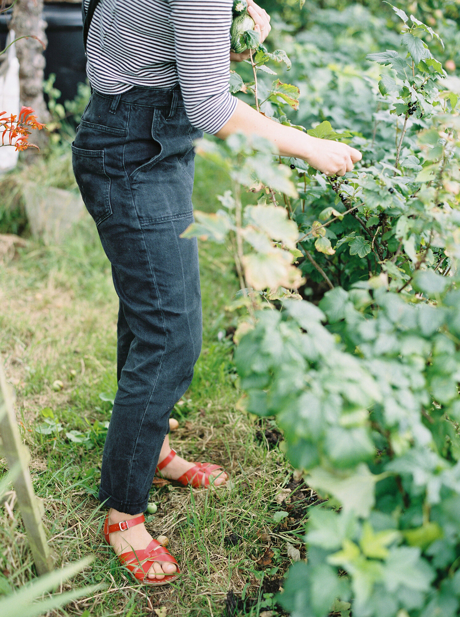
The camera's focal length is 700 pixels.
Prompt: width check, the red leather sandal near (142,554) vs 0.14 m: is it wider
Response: No

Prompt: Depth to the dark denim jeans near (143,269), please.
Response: Approx. 1.39 m

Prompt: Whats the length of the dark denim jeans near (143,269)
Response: Approx. 0.85 m

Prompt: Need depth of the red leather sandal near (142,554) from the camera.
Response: Approx. 1.50 m

